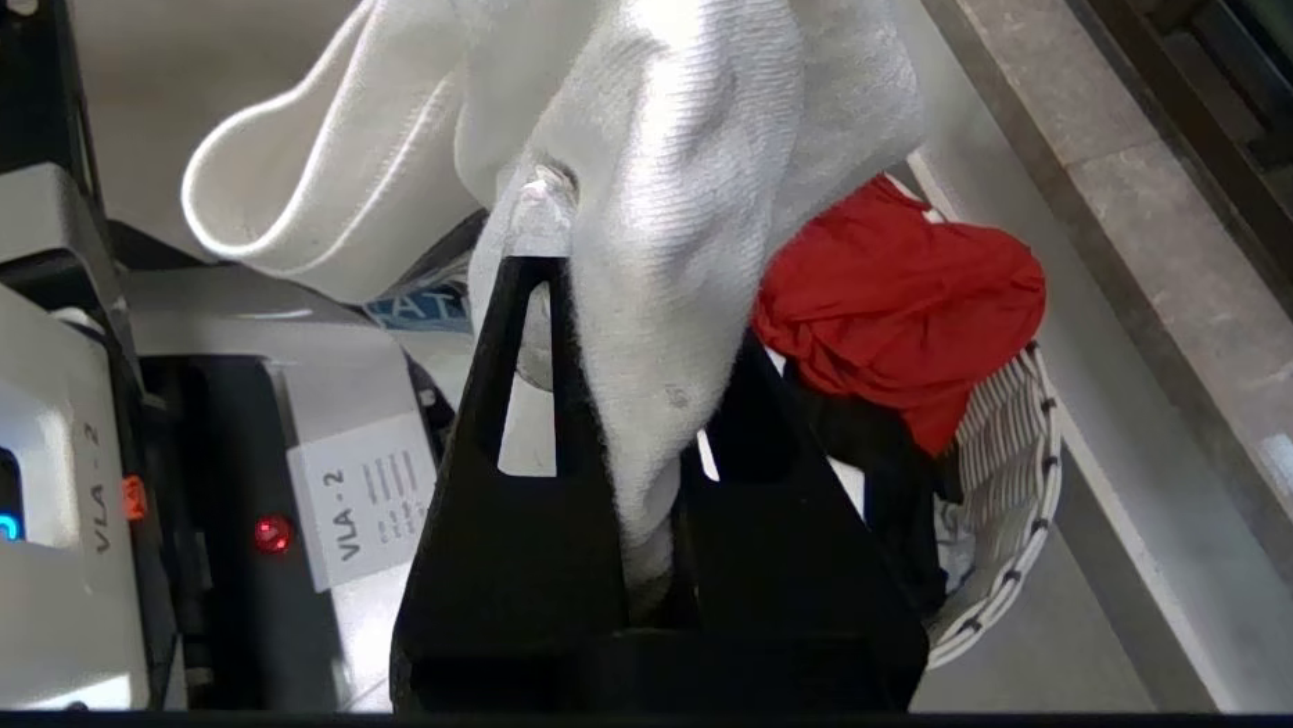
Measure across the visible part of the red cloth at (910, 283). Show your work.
Physical size ≈ 13.0 cm
Edges: (848, 394), (945, 223)
Size in the image = √((945 - 848)² + (394 - 223)²) = 197 px
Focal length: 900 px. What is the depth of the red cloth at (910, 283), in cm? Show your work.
Depth = focal length · physical size / size in the image = 900 · 13.0 / 197 = 59.4 cm
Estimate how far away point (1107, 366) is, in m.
0.748
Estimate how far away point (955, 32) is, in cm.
81.9
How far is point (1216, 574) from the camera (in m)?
0.709
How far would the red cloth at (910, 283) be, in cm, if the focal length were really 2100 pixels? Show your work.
Depth = focal length · physical size / size in the image = 2100 · 13.0 / 197 = 138.6 cm
